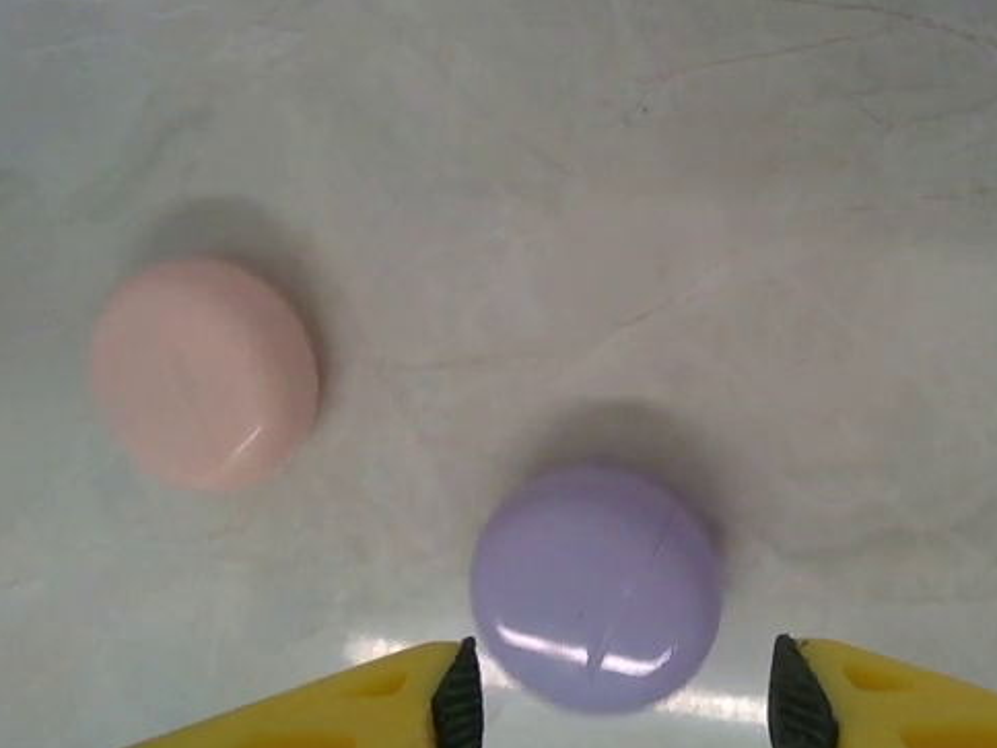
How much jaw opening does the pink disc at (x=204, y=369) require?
That'd be about 4.7 centimeters.
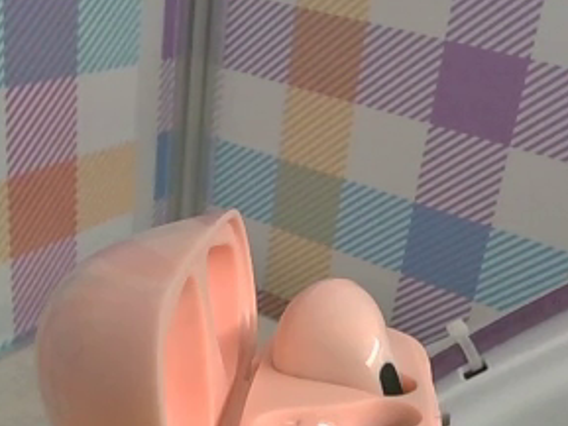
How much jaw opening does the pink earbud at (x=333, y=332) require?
That'd be about 1.4 centimeters.
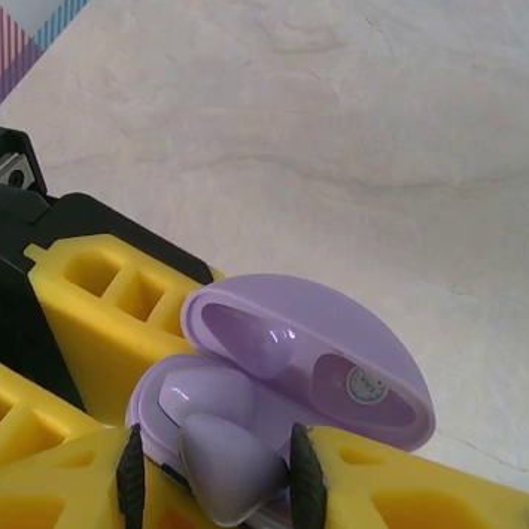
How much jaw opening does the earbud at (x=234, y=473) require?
That'd be about 1.3 centimeters.
